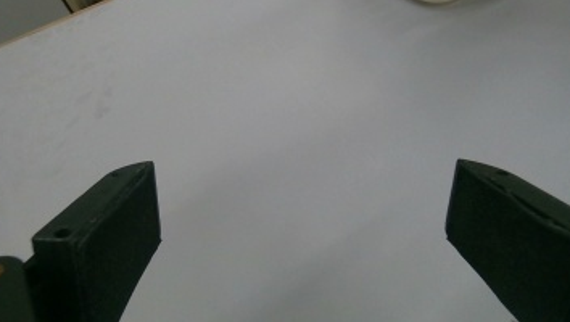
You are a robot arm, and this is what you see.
Question: How far is the spot at [532, 145] from where the picture was taken? Answer in centimeters.
Answer: Approx. 18.0 cm.

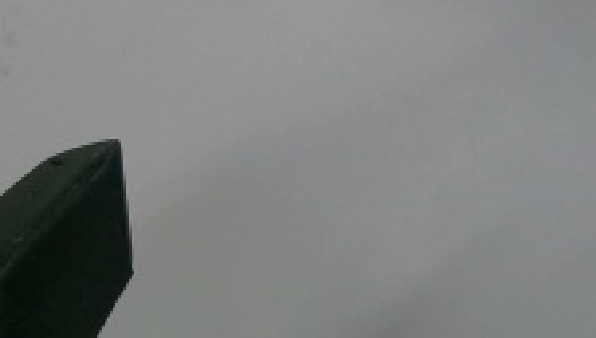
Question: How far is the spot at [516, 240] from where the picture was taken? Answer in centimeters.
Answer: Approx. 16.1 cm.

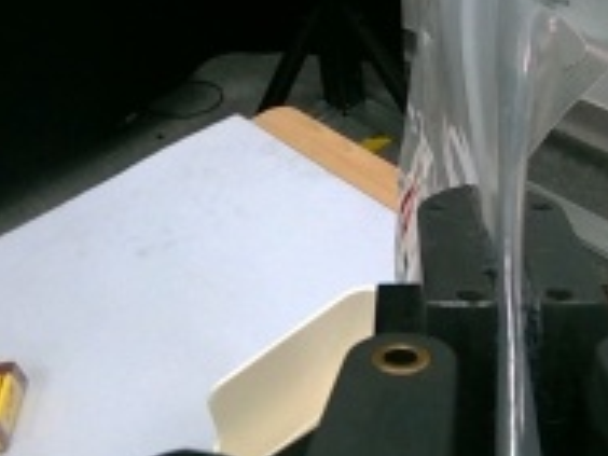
Question: How far is the spot at [37, 185] from where the picture was taken? Answer in centimeters.
Answer: Approx. 183.1 cm.

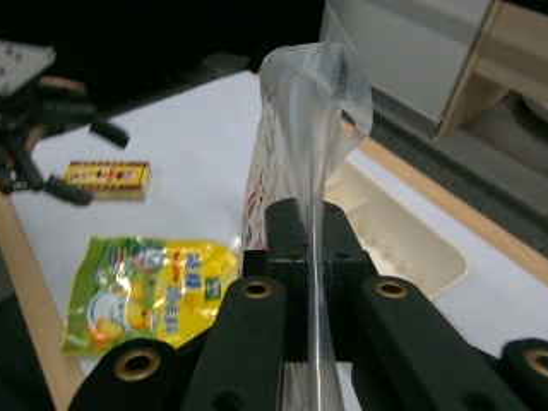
Question: How far is the spot at [494, 324] from where the picture was taken? Answer in centimeters.
Answer: Approx. 42.9 cm.

